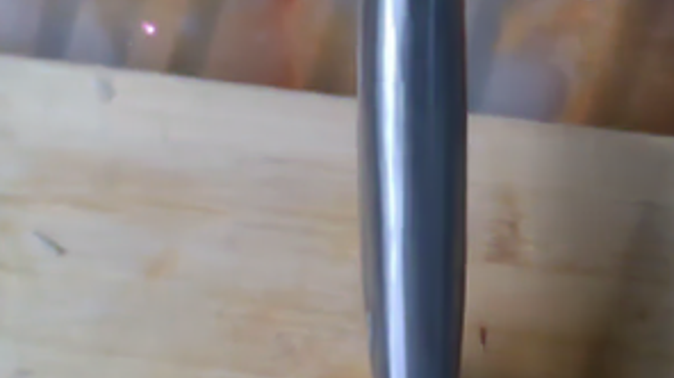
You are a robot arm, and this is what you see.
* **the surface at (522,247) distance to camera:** 0.270 meters
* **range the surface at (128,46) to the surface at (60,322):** 0.082 meters
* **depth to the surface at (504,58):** 0.292 meters
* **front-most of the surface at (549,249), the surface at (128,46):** The surface at (549,249)
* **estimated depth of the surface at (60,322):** 0.290 meters
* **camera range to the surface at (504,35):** 0.292 meters
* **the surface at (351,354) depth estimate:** 0.276 meters
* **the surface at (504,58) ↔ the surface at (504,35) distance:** 0.006 meters
